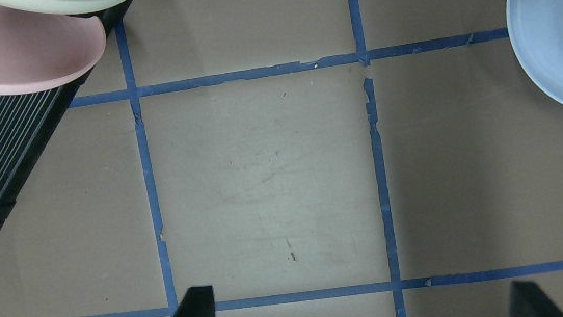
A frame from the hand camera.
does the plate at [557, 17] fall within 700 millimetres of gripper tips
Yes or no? yes
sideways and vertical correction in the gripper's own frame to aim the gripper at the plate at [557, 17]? right by 208 millimetres, up by 123 millimetres
